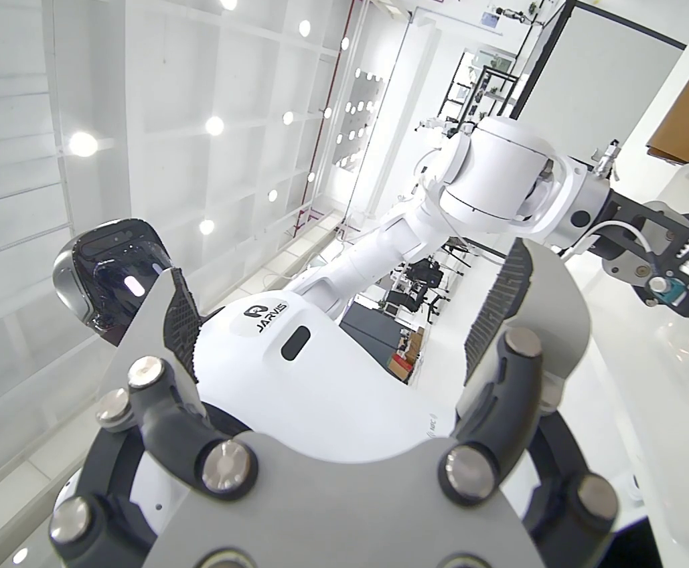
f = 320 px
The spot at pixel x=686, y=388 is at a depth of 0.3 m.
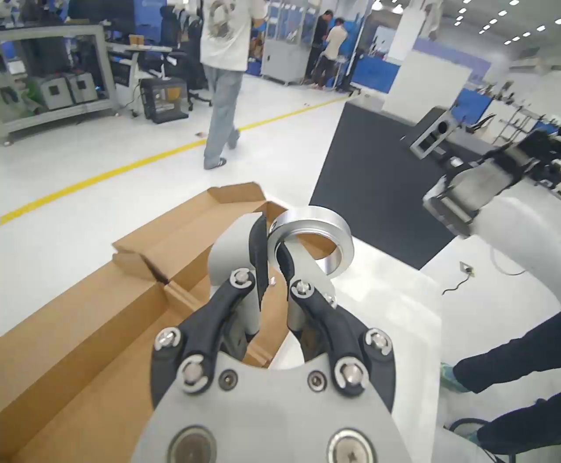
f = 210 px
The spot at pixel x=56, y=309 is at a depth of 0.4 m.
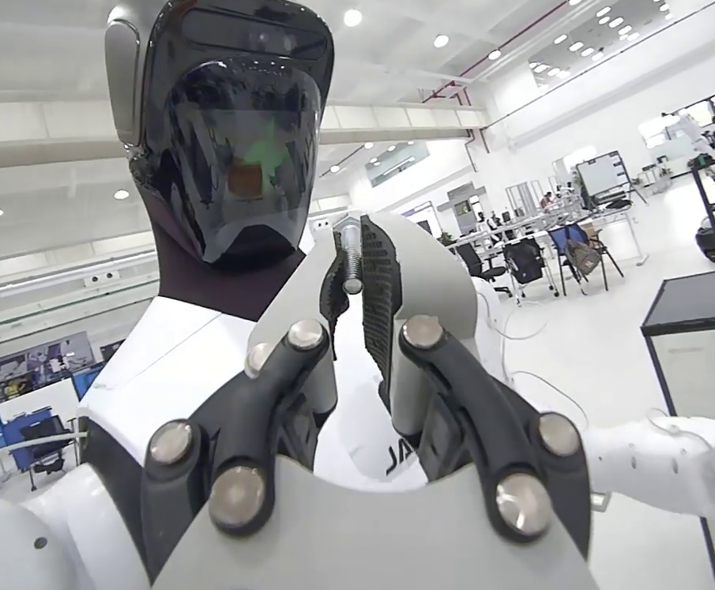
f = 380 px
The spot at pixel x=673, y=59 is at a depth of 5.1 m.
